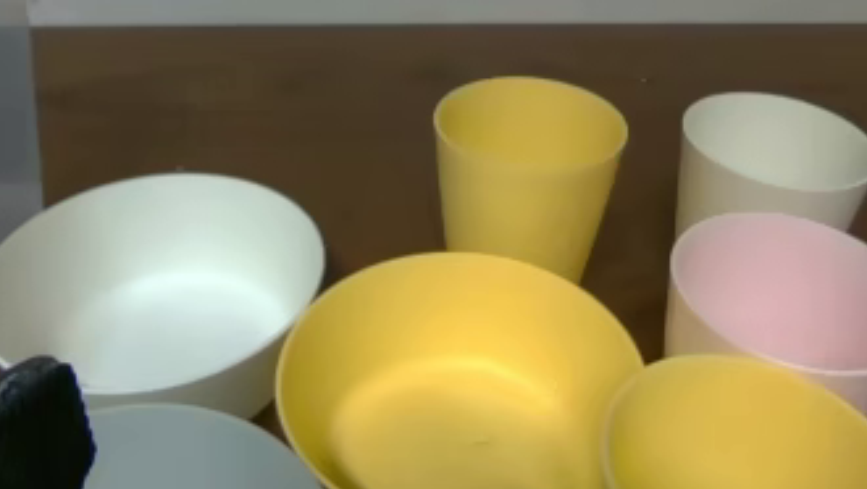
If the gripper shifted slightly right, as seen from its camera, would its distance to the pink cup at (789,293) become smaller or larger? smaller
For the slowest grab of the pink cup at (789,293), should the gripper parked at the left or right edge of the picture be used? left
